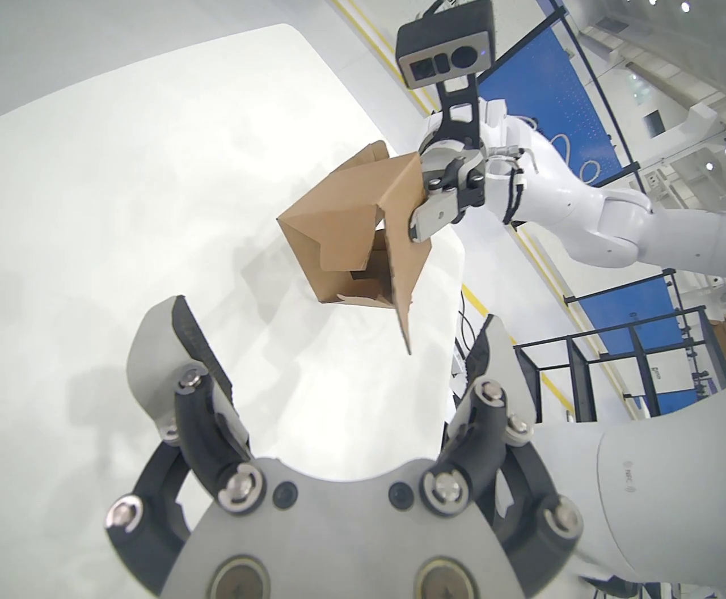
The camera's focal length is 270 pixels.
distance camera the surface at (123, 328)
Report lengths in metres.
I'd estimate 0.199 metres.

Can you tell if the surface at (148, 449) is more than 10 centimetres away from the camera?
yes

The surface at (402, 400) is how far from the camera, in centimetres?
It's about 37.8 centimetres away.

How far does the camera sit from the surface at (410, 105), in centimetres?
Its depth is about 238.3 centimetres.

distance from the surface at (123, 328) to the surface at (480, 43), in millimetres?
Best guess: 320 millimetres.

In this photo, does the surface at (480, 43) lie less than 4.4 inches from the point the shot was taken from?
no

